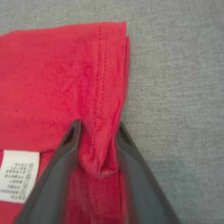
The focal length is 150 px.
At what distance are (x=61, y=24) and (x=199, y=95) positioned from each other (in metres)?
0.113

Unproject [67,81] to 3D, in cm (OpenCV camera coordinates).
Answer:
(-2.9, -2.0, 9.9)

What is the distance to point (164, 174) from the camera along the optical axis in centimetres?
9.0

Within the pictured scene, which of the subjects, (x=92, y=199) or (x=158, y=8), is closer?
(x=92, y=199)

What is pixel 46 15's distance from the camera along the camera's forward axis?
0.406 ft

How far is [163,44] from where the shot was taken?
0.108m

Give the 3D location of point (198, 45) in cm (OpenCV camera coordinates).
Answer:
(5.6, -4.3, 10.6)

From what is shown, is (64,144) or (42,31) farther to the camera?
(42,31)

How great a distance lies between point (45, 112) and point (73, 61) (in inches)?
1.53

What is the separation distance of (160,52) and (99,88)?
0.049 metres

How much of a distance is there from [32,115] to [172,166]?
0.294ft

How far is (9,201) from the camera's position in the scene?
0.265 feet

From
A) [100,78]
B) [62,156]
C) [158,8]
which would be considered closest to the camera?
[62,156]

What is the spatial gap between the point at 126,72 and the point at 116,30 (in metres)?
0.028

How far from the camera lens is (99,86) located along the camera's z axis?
9.1 centimetres

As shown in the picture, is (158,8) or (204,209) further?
(158,8)

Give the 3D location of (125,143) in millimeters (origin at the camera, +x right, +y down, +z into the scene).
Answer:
(7, 16, 78)

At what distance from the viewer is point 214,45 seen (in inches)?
4.16

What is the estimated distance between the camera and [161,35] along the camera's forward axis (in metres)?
0.110

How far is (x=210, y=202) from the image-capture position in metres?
0.086

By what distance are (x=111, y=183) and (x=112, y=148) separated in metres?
0.020

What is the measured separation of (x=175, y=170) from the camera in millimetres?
90

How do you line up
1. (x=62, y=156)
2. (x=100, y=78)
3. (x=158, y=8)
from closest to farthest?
1. (x=62, y=156)
2. (x=100, y=78)
3. (x=158, y=8)
